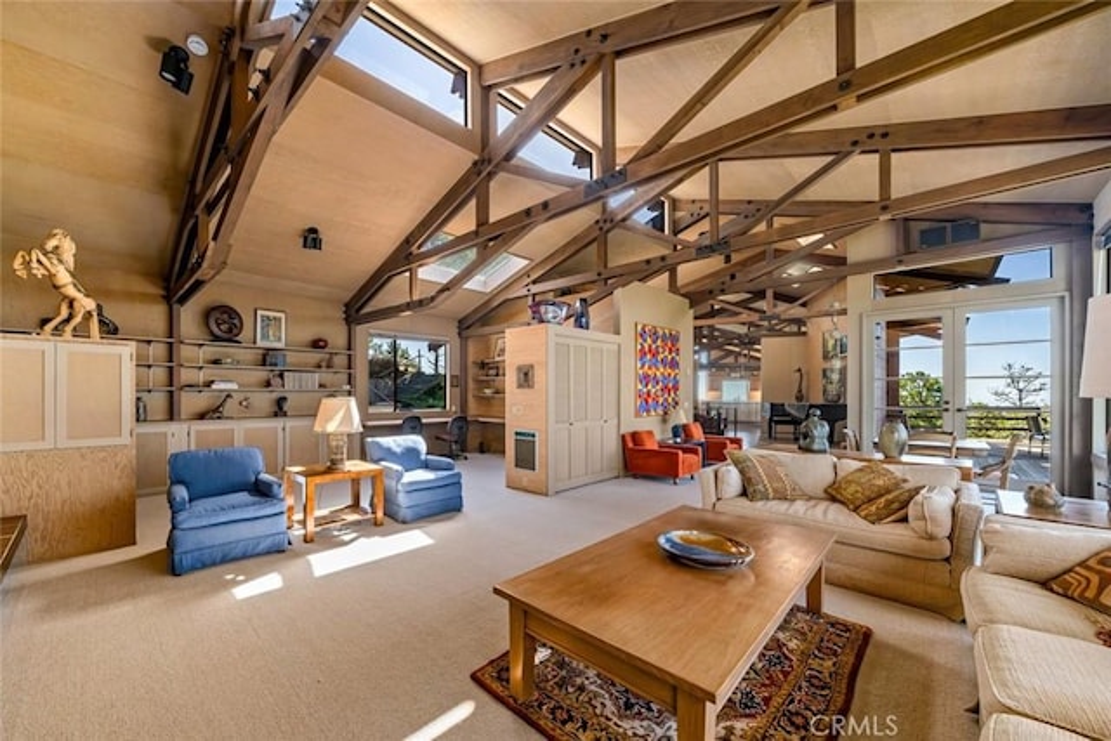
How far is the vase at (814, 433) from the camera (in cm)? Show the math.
Edges: (814, 407), (814, 453)
Actual size ≈ 39.0 cm
Size in the image = 453 − 407 = 46 px
Focal length ≈ 450 px
Distance from the camera = focal length × actual size / size in the image = 450 × 39.0 / 46 = 381.5 cm
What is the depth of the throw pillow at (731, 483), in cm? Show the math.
Edges: (729, 464), (729, 499)
Actual size ≈ 28.6 cm
Size in the image = 499 − 464 = 35 px
Distance from the camera = focal length × actual size / size in the image = 450 × 28.6 / 35 = 367.7 cm
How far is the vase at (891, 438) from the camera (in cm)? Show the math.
Edges: (893, 418), (893, 459)
Actual size ≈ 34.6 cm
Size in the image = 459 − 418 = 41 px
Distance from the camera = focal length × actual size / size in the image = 450 × 34.6 / 41 = 379.8 cm
